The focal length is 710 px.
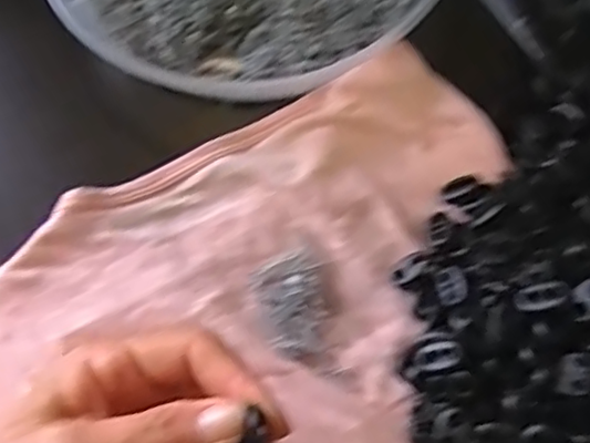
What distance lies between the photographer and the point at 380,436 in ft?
1.040

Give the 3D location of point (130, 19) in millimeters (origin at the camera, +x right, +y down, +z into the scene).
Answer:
(-93, -114, 400)

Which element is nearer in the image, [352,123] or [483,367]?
[483,367]

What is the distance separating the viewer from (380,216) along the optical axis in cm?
35.2

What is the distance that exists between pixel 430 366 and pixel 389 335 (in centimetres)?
3.2

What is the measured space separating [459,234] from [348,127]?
7.9 cm

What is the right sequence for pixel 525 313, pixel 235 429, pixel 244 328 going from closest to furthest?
pixel 235 429 < pixel 525 313 < pixel 244 328

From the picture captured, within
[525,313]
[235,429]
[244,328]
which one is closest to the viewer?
[235,429]

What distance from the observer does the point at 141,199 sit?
36.2 centimetres

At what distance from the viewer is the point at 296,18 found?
15.51 inches

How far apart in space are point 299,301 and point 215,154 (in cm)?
9.2

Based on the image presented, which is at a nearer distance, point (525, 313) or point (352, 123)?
point (525, 313)

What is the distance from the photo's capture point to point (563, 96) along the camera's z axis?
1.187ft

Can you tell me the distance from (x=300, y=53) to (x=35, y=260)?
0.575 ft

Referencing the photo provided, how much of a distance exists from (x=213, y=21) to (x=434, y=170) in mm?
149

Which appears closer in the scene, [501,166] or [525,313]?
[525,313]

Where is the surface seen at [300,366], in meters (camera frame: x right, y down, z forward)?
(0.003, 0.066, 0.326)

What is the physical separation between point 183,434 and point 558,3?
0.314 m

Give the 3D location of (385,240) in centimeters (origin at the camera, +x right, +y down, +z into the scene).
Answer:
(4.5, 0.9, 35.0)

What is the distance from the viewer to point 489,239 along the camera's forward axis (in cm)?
32.8

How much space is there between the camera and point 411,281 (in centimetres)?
33.9

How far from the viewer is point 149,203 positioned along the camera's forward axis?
362 millimetres

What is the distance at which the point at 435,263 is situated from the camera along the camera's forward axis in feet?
1.111
